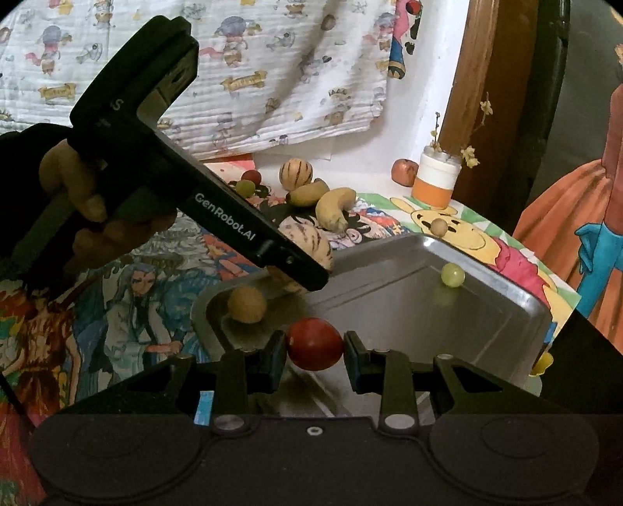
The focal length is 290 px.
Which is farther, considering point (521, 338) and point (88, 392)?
point (521, 338)

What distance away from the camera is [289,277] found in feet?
0.560

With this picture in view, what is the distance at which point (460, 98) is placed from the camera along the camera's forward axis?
49.4 cm

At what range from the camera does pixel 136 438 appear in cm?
4.3

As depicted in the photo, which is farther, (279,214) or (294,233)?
(279,214)

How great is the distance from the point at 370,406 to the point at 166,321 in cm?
15.0

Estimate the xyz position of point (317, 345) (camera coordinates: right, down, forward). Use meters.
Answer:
(0.002, 0.038, 0.139)

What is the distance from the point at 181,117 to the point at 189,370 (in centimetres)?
42.3

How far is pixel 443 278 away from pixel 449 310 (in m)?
0.043

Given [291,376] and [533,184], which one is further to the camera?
[533,184]

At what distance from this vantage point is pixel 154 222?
0.498 feet

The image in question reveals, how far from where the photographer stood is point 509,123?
538 mm

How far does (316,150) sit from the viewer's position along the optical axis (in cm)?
54.5

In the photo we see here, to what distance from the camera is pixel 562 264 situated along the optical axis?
522 mm

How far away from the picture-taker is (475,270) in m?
0.305

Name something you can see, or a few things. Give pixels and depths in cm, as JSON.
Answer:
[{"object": "small red fruit", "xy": [314, 343], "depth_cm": 13.9}, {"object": "patterned cloth", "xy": [234, 70], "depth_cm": 36.0}, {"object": "tray", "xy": [506, 308], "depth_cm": 25.7}, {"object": "tan round fruit", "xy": [246, 304], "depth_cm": 19.6}]

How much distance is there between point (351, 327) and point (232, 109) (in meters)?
0.381

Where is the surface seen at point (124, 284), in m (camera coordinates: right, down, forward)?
(-0.152, 0.013, 0.198)
